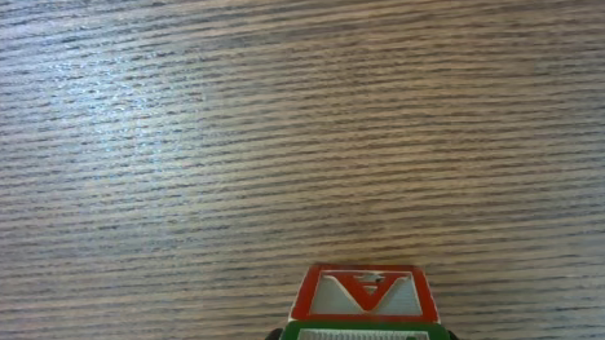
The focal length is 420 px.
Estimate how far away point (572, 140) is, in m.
0.10
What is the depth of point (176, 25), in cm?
10.1
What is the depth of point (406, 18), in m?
0.10
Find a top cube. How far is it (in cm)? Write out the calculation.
Position in the image: (382, 294)
Opposite edges: (299, 292), (430, 294)
Size in pixels = √((430 - 299)² + (294 - 292)²) = 131 px
Actual size ≈ 2.9 cm
Distance = focal length × actual size / size in pixels = 420 × 2.9 / 131 = 9.3 cm
